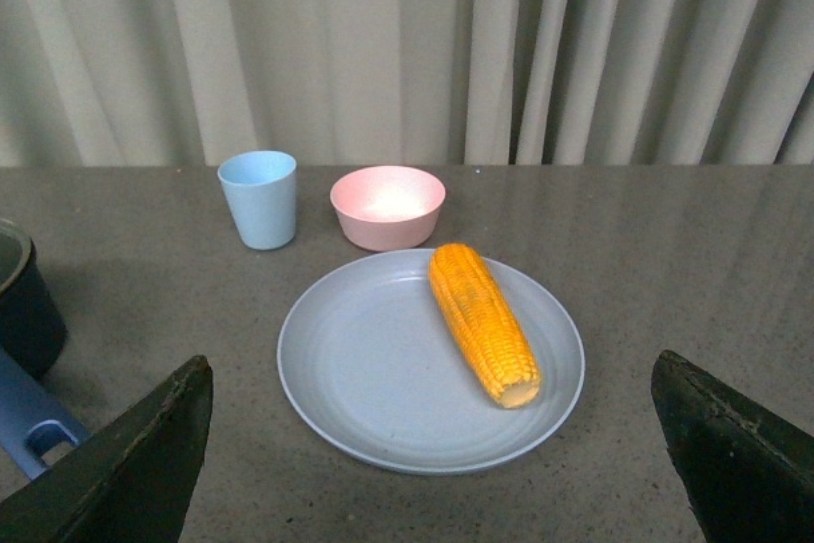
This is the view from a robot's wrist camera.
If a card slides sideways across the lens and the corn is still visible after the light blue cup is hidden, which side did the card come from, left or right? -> Left
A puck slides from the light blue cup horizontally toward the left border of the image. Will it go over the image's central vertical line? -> No
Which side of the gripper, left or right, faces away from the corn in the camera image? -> Left
